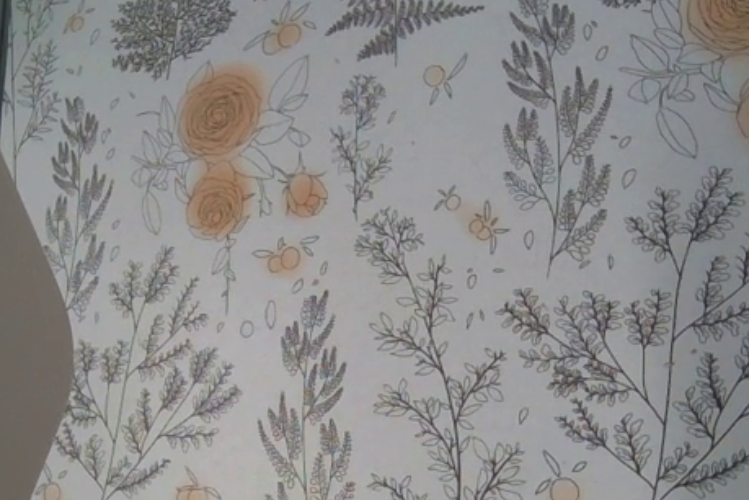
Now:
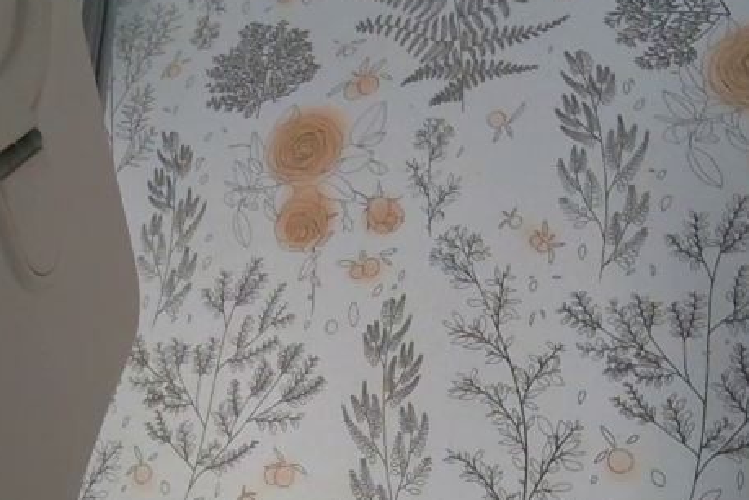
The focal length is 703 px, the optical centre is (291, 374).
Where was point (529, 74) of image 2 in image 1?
[473, 17]
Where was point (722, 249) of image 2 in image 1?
[693, 235]
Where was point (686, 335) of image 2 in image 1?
[646, 343]
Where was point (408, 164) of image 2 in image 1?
[333, 132]
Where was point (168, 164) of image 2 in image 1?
[73, 136]
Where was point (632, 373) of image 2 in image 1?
[582, 388]
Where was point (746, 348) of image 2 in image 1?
[716, 359]
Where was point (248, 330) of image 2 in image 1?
[158, 332]
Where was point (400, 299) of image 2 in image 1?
[322, 297]
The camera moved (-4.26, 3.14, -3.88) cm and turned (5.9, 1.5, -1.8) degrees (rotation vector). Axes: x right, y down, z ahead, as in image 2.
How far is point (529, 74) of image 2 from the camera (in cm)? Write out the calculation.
Match in image 1: (473, 17)
Lens distortion: small
Without the rotation = (473, 17) rotated by (-5.9, -1.5, 1.8) degrees = (455, 111)
Shift in x = 455 - 529 = -74 px
Pixels from centre = 455 - 291 = 164 px
Depth = (focal length · move right - pixels from centre · move ahead) / shift = (703 · (-4.26) - 164 · (-3.88)) / (-74) = (-2994.78 - (-636.32)) / (-74) = -2358.46 / (-74) = 31.9 cm
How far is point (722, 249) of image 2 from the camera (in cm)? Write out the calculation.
Match in image 1: (693, 235)
Lens distortion: small
Without the rotation = (693, 235) rotated by (-5.9, -1.5, 1.8) degrees = (667, 322)
Shift in y = 322 - 249 = 73 px
Pixels from centre = 322 - 374 = -52 px
Depth = (focal length · move down - pixels from centre · move ahead) / shift = (703 · 3.14 - (-52) · (-3.88)) / 73 = (2207.42 - 201.76) / 73 = 2005.66 / 73 = 27.5 cm
